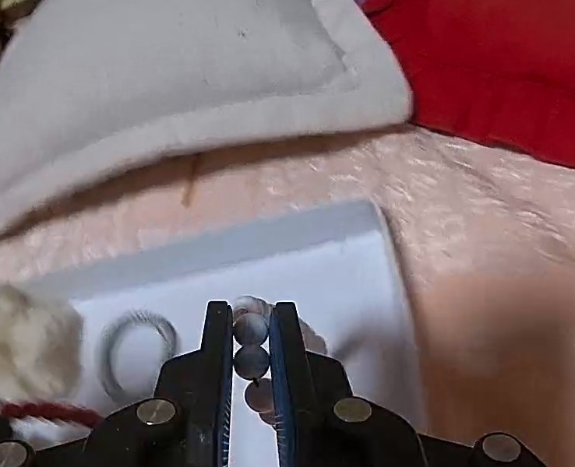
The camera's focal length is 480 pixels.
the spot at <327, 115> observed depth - 27.6 cm
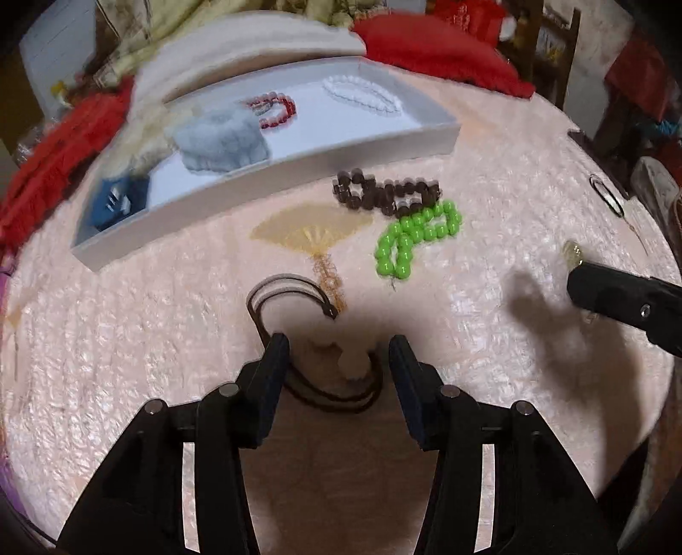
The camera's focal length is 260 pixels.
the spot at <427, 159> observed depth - 19.4 cm
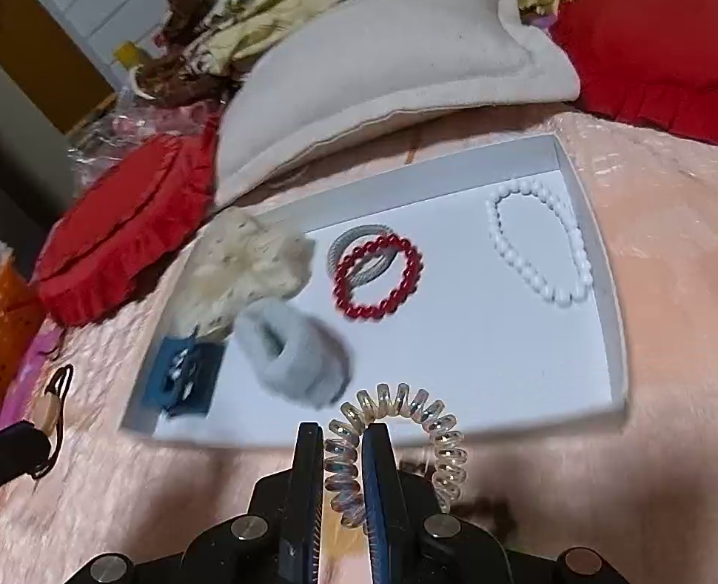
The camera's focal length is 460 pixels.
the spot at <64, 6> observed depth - 94.8 cm
